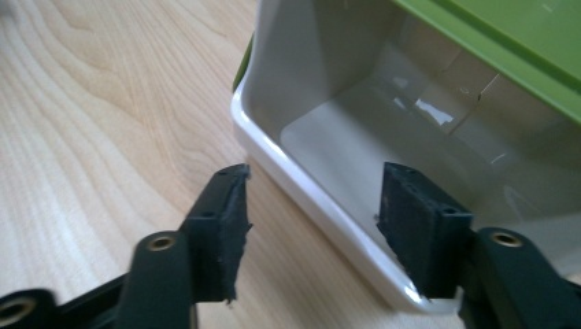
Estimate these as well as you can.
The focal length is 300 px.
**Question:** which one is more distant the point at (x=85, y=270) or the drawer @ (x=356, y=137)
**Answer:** drawer @ (x=356, y=137)

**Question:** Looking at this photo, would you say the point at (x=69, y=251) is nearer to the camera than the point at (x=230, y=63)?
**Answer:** Yes

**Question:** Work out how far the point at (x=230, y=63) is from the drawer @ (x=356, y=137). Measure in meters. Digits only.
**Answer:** 0.122

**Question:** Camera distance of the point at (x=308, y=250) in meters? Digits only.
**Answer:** 0.180

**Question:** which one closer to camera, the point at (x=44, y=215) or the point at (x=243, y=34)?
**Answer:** point at (x=44, y=215)

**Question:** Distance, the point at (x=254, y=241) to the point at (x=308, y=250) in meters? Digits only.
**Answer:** 0.033

